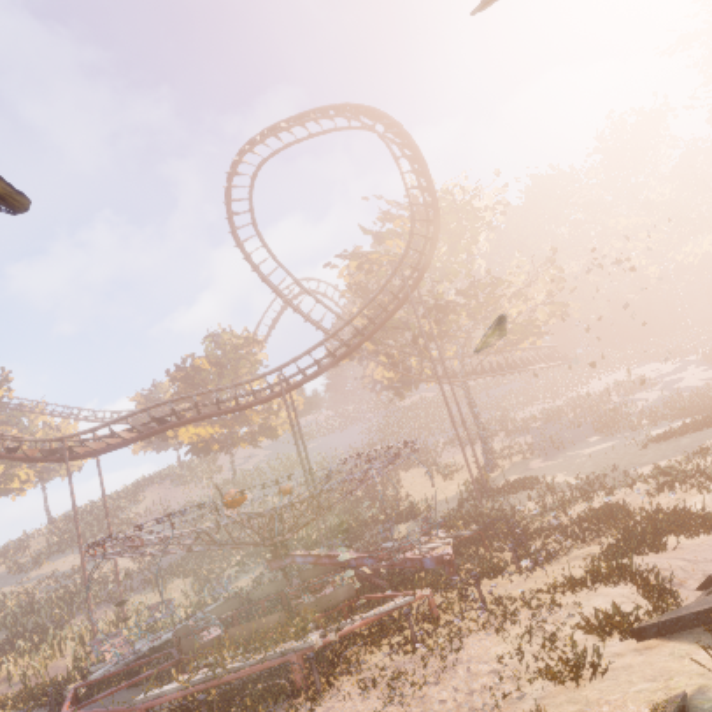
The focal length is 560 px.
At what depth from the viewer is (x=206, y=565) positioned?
3898cm

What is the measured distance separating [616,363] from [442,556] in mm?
51490

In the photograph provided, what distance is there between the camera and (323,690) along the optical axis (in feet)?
34.6

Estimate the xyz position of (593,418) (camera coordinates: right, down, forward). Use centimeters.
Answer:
(1723, 441, 3940)

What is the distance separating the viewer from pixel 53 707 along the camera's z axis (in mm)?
17165

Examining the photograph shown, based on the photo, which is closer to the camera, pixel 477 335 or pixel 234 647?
pixel 234 647

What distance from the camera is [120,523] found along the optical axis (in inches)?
2447

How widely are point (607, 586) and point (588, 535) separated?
446 cm

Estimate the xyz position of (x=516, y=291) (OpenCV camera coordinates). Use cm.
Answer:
(1127, -450, 3786)

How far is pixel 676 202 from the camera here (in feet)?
176

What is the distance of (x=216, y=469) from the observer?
72037 millimetres

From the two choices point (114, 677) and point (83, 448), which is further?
point (83, 448)

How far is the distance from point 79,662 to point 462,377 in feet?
83.1

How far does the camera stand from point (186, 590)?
34215 millimetres

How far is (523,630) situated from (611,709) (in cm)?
302

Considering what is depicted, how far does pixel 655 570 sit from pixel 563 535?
16.3ft

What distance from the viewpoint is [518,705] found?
27.0 ft

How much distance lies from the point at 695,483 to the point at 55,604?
40.0 m

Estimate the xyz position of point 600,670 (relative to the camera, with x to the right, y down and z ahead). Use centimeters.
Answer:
(368, 465, 844)

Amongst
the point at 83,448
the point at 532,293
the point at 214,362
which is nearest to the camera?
the point at 83,448

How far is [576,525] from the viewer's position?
17.4 m

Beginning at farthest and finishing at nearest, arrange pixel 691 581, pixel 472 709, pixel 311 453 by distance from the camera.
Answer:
pixel 311 453
pixel 691 581
pixel 472 709

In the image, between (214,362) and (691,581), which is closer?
(691,581)
